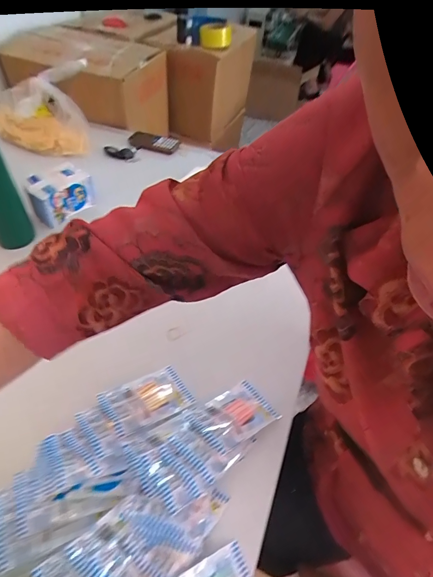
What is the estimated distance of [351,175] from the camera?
0.200m

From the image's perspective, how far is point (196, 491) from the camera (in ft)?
1.160

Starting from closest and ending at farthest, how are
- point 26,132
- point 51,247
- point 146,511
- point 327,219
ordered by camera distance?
point 327,219, point 51,247, point 146,511, point 26,132

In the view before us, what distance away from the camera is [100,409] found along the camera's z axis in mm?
407

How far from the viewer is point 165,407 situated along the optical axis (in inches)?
16.88

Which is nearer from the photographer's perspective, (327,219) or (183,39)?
(327,219)

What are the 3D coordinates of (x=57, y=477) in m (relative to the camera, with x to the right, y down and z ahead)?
(-0.160, 0.190, 0.348)

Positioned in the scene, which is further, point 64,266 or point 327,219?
point 64,266

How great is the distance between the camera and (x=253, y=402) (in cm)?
44.5

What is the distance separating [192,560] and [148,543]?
4.4 centimetres

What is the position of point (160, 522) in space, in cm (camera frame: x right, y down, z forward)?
(-5.3, 22.3, 33.0)

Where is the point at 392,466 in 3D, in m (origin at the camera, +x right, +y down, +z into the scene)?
(0.140, 0.141, 0.276)

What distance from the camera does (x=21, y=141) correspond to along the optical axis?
99.3 cm

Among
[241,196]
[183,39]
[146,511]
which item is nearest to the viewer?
[241,196]

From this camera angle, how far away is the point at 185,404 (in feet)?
1.446

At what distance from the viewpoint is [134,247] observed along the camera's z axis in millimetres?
269

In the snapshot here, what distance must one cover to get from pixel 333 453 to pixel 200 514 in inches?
7.69

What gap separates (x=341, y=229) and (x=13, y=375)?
257 mm

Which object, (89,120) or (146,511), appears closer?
(146,511)

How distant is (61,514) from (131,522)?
7.1 centimetres

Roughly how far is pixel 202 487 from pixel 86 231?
10.88 inches

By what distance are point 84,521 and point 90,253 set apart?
27.4cm

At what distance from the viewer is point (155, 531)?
0.326 metres
